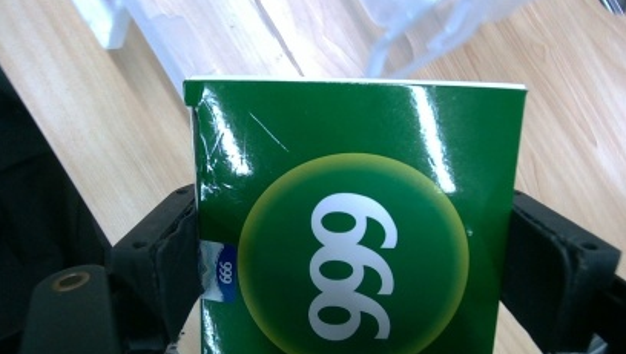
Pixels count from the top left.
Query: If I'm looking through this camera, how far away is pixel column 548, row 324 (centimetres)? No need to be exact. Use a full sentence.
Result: From where the picture was taken, pixel column 548, row 324 is about 7 centimetres away.
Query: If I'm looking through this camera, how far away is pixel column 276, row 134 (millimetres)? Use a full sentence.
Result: Relative to the camera, pixel column 276, row 134 sits at a depth of 76 millimetres.
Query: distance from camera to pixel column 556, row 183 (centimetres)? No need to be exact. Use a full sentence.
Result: Pixel column 556, row 183 is at a depth of 30 centimetres.
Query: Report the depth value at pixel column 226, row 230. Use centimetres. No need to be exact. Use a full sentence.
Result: From the lens, pixel column 226, row 230 is about 8 centimetres away.
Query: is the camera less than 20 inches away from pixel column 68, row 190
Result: yes
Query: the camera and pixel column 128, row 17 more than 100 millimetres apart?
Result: yes
